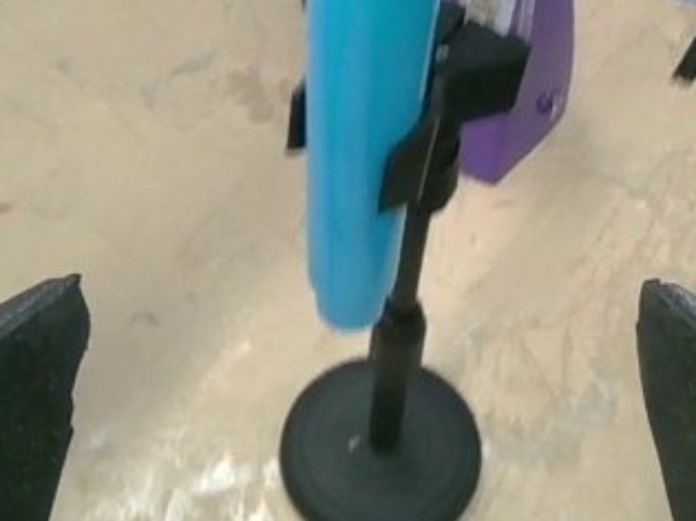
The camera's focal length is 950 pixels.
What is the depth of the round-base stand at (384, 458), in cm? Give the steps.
True size ≈ 10.7 cm
Edges: (280, 442), (477, 473)
Apparent size = √((477 − 280)² + (473 − 442)²) = 199 px
Distance from the camera = focal length × true size / apparent size = 950 × 10.7 / 199 = 51.1 cm
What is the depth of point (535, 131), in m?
0.672
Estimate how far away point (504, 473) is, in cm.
52.1
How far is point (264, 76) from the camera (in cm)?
71.1
